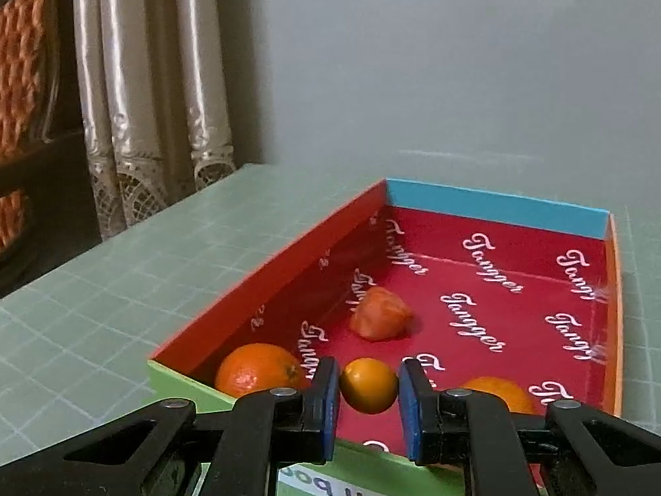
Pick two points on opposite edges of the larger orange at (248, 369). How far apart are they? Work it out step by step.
Actual span ~ 3.6 cm
Edges: (215, 374), (300, 363)
Apparent span = sqrt((300 - 215)**2 + (374 - 363)**2) = 86 px
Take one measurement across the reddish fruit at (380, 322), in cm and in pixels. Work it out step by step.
Actual span ~ 3.0 cm
Edges: (369, 341), (398, 296)
Apparent span = sqrt((398 - 369)**2 + (341 - 296)**2) = 54 px
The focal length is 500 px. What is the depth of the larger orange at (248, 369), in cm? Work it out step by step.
Distance from the camera = focal length * actual span / apparent span = 500 * 3.6 / 86 = 20.9 cm
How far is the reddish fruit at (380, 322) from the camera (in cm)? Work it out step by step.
Distance from the camera = focal length * actual span / apparent span = 500 * 3.0 / 54 = 27.8 cm
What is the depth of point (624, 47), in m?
0.441
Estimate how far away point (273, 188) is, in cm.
53.4
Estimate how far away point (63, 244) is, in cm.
66.5
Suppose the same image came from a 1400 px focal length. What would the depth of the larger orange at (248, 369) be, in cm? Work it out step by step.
Distance from the camera = focal length * actual span / apparent span = 1400 * 3.6 / 86 = 58.6 cm
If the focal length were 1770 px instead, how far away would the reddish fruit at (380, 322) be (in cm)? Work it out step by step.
Distance from the camera = focal length * actual span / apparent span = 1770 * 3.0 / 54 = 98.3 cm
